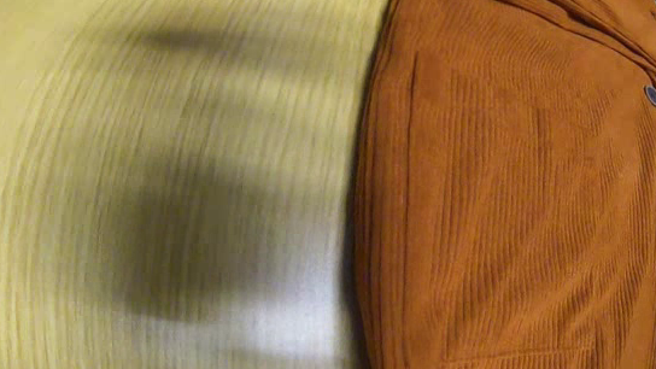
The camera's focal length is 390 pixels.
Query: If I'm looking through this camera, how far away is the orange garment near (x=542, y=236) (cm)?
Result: Around 17 cm.
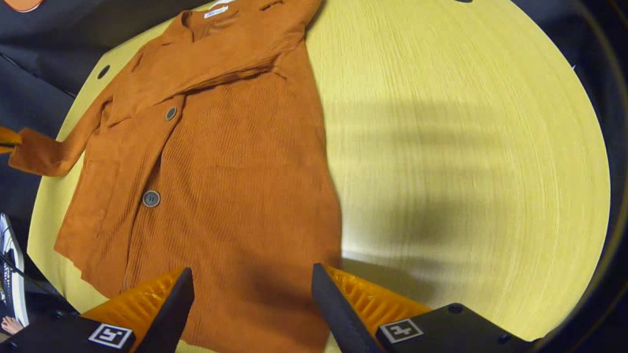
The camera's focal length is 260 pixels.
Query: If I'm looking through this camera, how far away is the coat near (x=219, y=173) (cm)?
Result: Around 24 cm.
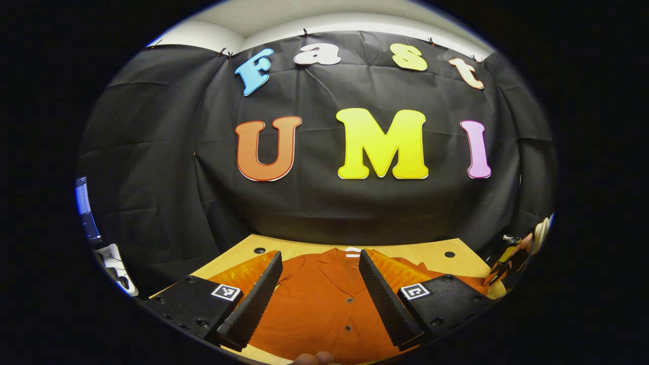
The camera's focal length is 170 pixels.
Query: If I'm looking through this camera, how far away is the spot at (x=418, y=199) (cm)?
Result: Around 56 cm.
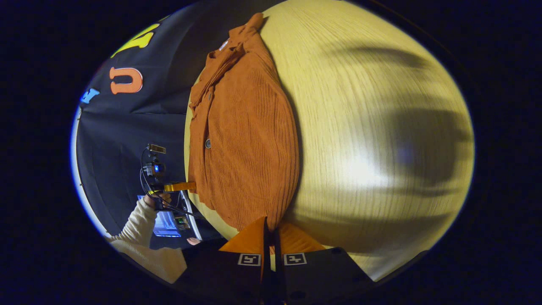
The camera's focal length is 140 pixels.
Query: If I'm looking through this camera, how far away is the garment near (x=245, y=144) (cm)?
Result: Around 17 cm.
